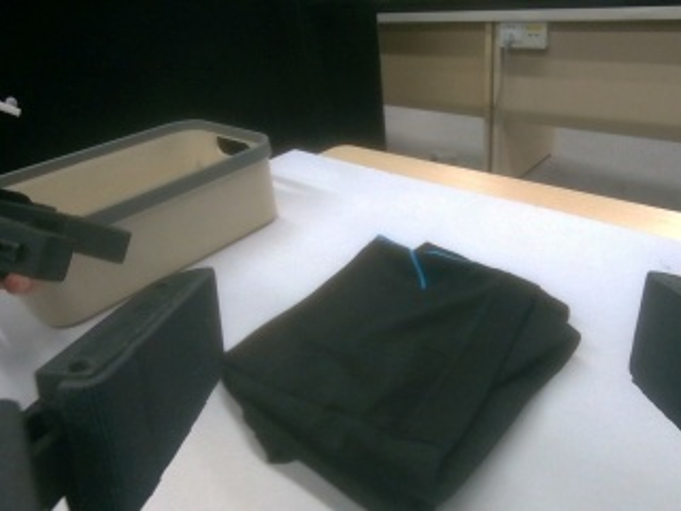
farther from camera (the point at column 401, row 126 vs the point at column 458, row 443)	the point at column 401, row 126
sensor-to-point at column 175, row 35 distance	1.22 meters
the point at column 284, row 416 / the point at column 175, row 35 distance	1.23 meters
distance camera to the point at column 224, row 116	1.37 meters
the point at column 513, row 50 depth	1.57 meters
